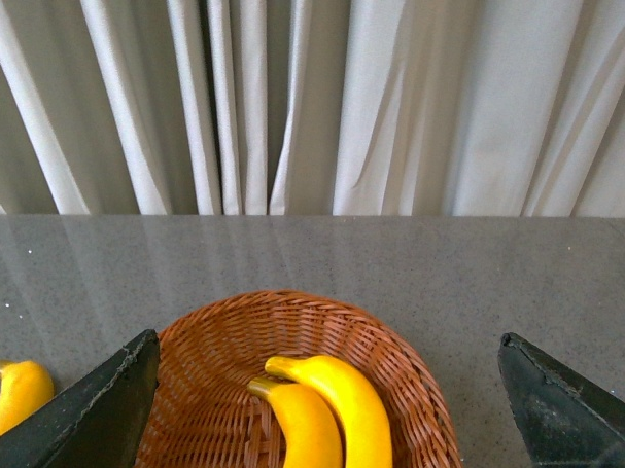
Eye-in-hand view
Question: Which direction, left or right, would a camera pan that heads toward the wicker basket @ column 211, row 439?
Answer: Left

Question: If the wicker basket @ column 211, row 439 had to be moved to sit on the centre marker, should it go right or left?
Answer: Right

